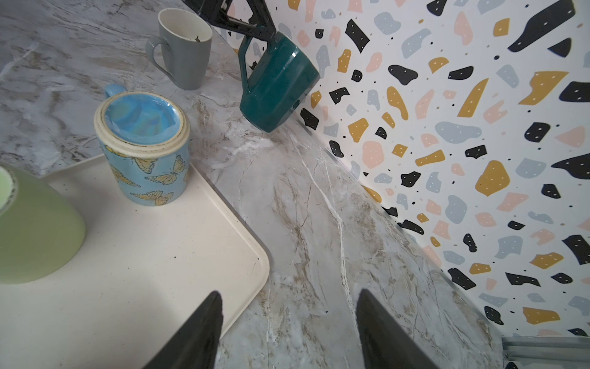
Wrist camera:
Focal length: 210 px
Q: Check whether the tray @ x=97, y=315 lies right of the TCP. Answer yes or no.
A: no
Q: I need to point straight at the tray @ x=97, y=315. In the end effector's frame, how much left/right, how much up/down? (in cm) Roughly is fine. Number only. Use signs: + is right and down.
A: (-20, 12)
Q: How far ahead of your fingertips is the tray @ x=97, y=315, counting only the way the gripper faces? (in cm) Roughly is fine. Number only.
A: 7
